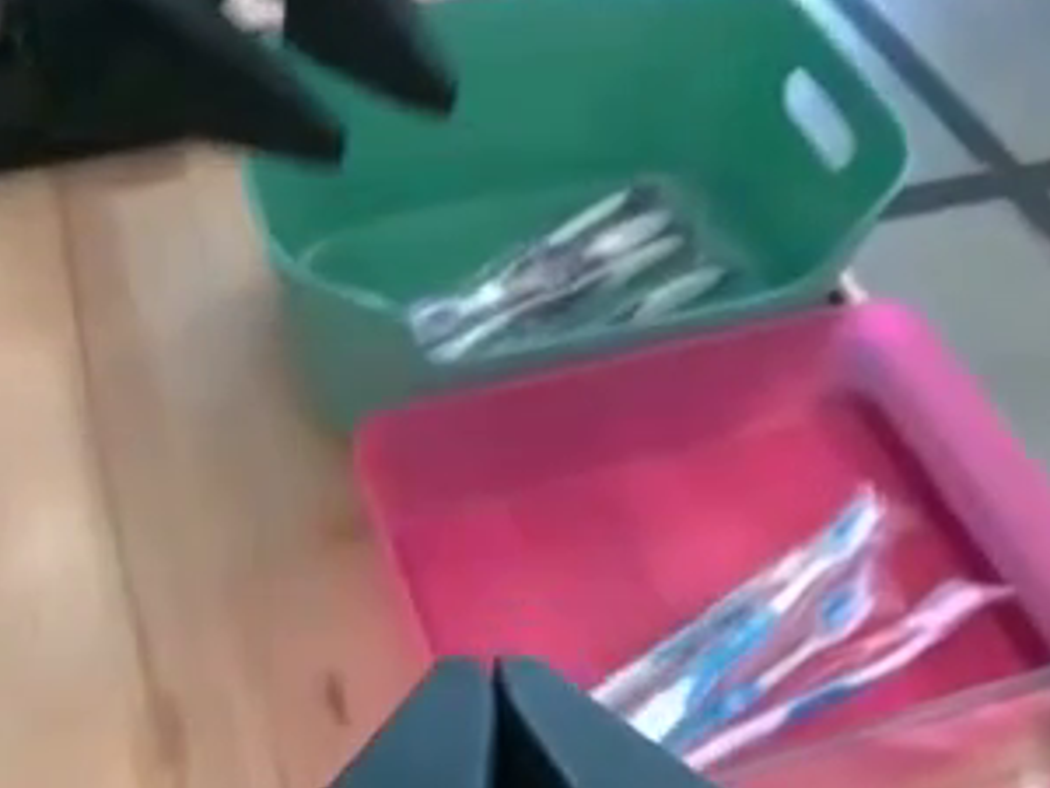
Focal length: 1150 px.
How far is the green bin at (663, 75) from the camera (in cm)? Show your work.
Physical size ≈ 28.4 cm
Edges: (272, 248), (869, 85)
Size in the image = sqrt((869 - 272)^2 + (248 - 85)^2) = 619 px
Distance from the camera = focal length * physical size / size in the image = 1150 * 28.4 / 619 = 52.8 cm
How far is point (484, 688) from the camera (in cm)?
9.6
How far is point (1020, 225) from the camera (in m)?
1.86
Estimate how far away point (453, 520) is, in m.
0.50
